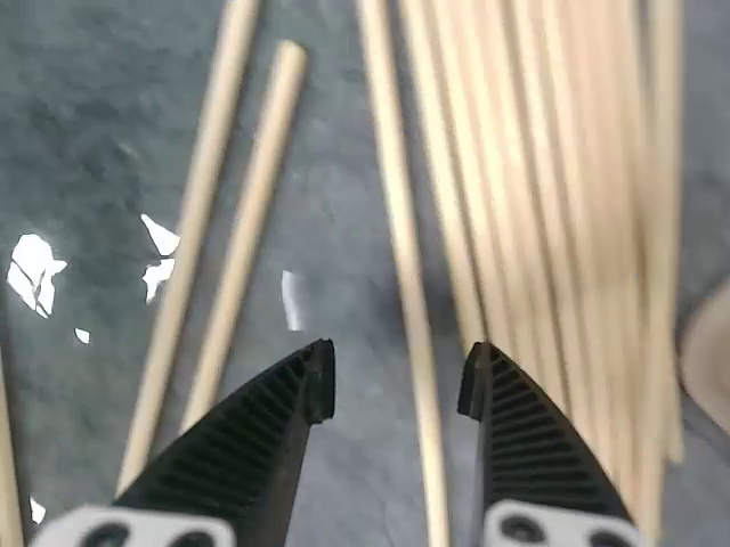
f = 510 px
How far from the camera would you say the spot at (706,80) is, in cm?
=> 13.6
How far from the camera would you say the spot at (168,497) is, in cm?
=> 8.0
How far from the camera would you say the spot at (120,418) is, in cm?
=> 15.2
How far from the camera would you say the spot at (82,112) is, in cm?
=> 13.6
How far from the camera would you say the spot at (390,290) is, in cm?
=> 14.6
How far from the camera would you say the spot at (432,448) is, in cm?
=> 15.3
